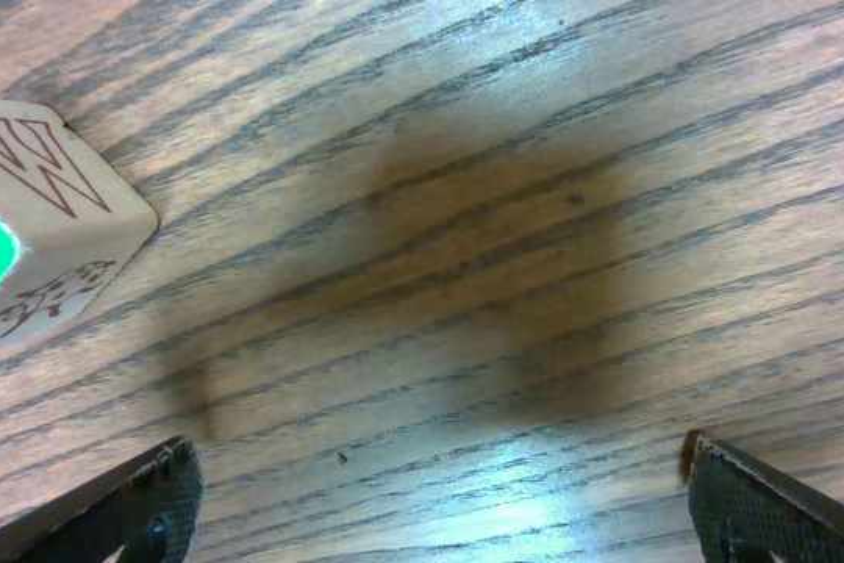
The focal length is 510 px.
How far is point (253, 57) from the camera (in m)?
0.088
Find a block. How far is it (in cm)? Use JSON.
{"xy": [52, 221], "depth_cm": 7.3}
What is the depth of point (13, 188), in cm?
7.2
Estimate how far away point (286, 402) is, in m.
0.103
